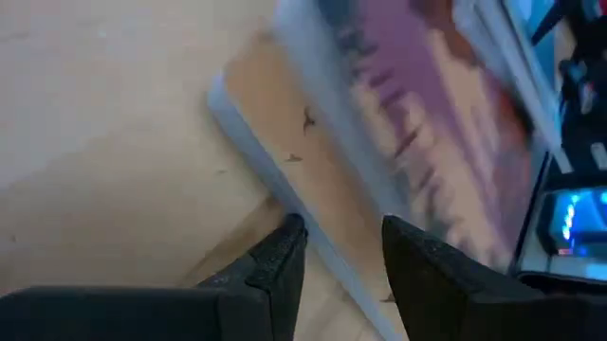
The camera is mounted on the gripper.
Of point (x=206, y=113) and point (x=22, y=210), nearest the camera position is point (x=22, y=210).
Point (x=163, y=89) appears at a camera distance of 8.9cm.
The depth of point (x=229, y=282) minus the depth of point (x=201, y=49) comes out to -3.7cm.
